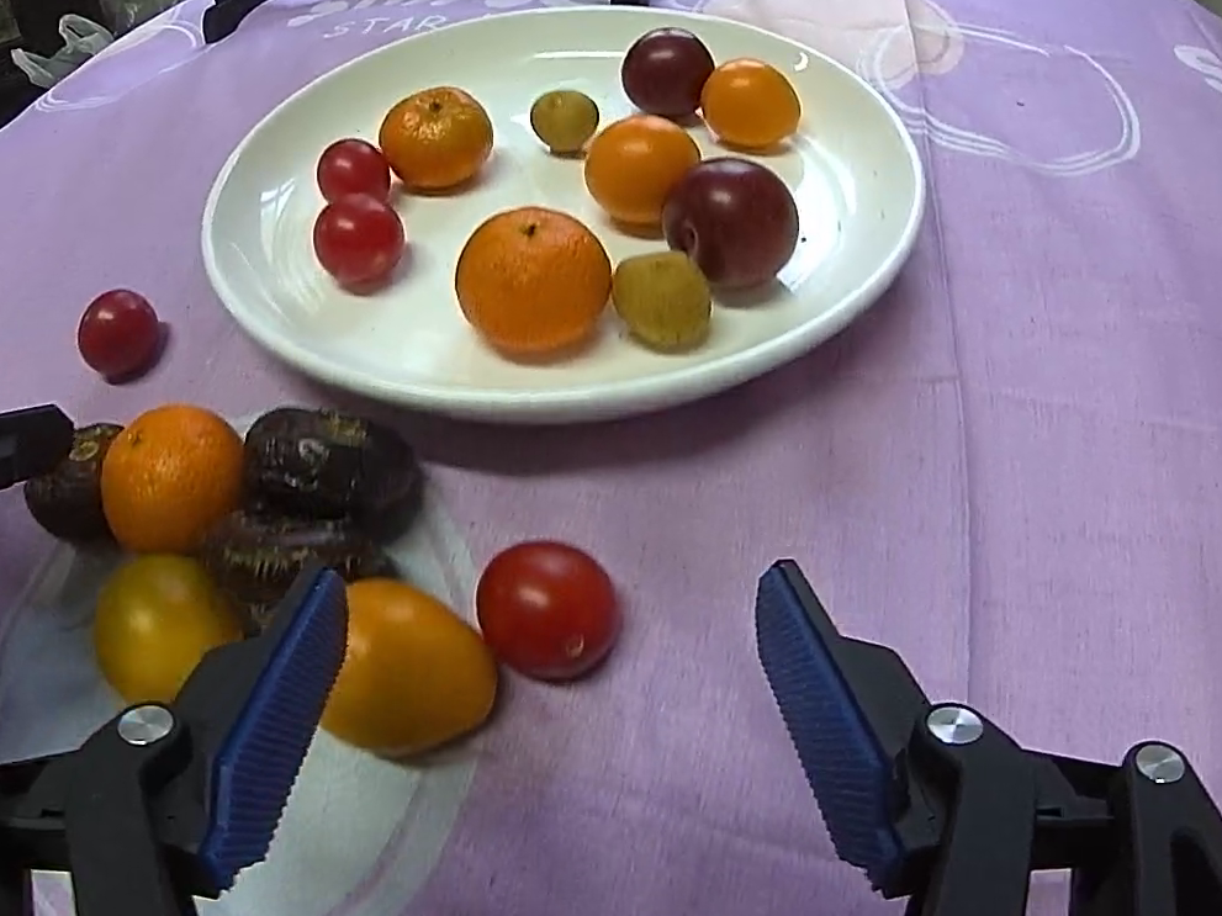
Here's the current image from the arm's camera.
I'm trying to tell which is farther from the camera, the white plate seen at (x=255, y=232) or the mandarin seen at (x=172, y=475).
It's the white plate.

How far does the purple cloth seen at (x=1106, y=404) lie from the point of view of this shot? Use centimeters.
Around 18.2 centimeters.

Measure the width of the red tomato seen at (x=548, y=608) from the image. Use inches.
1.2 inches or so.

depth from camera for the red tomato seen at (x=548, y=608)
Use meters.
It's about 0.148 meters away.

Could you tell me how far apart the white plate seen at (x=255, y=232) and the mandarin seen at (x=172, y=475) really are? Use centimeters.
It comes to 11.4 centimeters.

